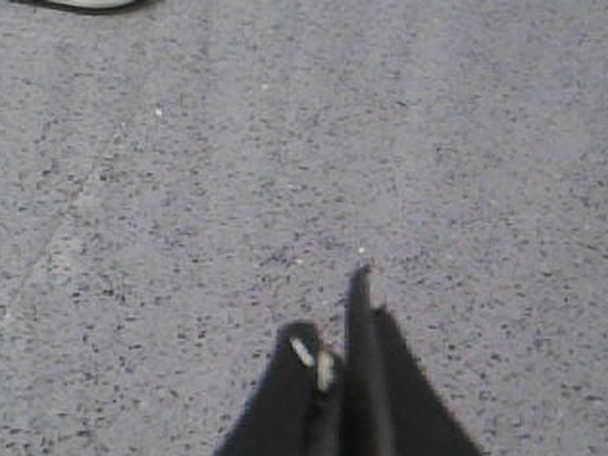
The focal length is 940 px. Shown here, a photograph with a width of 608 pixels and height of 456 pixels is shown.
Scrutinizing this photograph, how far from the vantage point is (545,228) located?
0.391 meters

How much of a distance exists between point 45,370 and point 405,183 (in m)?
0.171

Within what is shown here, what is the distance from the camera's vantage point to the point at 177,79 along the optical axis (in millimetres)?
448

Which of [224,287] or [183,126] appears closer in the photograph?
[224,287]

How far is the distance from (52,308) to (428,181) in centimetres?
16.7

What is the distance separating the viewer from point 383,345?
0.344ft

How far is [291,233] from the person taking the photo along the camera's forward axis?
0.370m

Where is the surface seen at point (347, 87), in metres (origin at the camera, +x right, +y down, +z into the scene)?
(0.021, -0.069, 0.462)

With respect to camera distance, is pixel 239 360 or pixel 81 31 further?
pixel 81 31

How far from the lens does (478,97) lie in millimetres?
468

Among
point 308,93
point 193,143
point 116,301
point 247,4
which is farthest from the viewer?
point 247,4

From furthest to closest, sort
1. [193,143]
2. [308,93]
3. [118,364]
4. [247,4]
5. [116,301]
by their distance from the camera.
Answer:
[247,4], [308,93], [193,143], [116,301], [118,364]

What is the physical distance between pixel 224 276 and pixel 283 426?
0.260 metres

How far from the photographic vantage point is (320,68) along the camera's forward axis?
473 mm

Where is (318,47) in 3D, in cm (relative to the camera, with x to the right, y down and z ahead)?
(0.8, -9.5, 49.1)

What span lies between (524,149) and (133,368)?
21.6 cm

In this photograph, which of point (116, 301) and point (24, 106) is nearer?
point (116, 301)

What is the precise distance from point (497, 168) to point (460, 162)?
1.7cm

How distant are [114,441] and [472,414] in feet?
0.366

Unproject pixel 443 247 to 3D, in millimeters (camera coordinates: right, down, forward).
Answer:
(55, 7, 374)

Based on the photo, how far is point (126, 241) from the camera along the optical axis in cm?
35.6

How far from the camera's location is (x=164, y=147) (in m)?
0.404

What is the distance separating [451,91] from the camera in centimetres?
47.0
